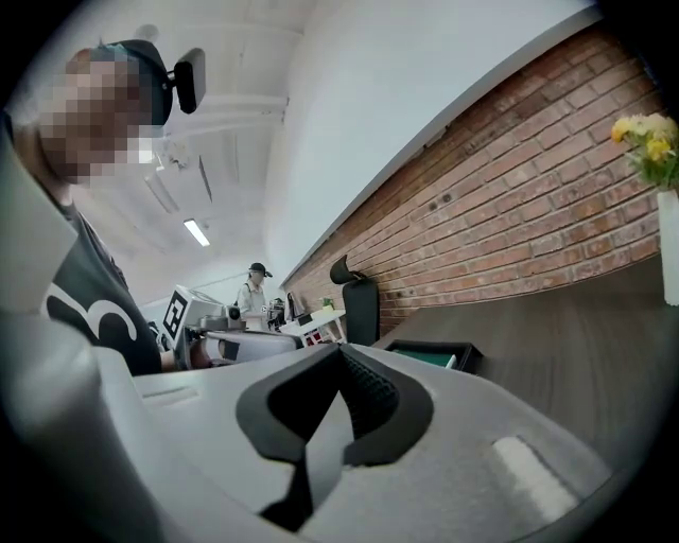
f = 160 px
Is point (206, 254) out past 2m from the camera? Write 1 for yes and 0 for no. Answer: 1
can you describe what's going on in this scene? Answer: it's a fisheye view of a bright room with a brick wall, a dark wood table and a black office chair. a person in a dark top and cap stands close by on the left with their face blurred out, and someone else in a cap is further back. there's a white vase of yellow flowers on the right.
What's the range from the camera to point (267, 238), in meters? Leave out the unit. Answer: 3.49
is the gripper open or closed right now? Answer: looks closed, or nearly so at the tips
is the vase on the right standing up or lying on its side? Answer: the white vase is standing upright.
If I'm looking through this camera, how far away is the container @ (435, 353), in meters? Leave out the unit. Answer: 0.30
